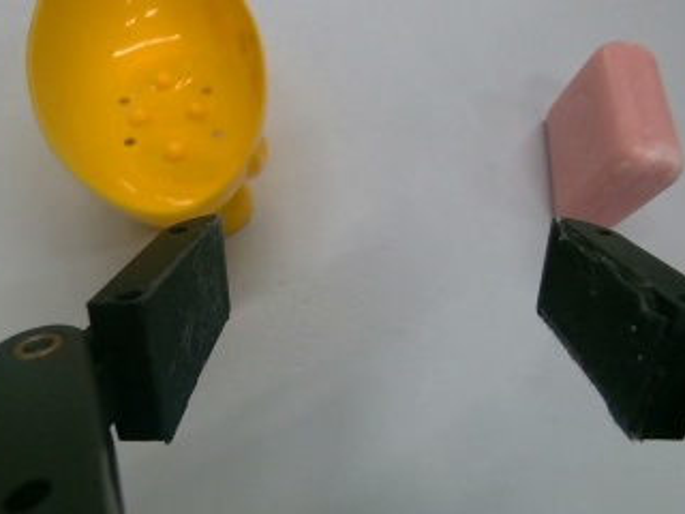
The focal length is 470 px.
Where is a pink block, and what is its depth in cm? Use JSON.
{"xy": [615, 155], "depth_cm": 18.4}
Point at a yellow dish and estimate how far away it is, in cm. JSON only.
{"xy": [146, 67], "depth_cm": 17.2}
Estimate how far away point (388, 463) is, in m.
0.159
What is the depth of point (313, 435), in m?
0.159
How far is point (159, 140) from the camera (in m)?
0.159
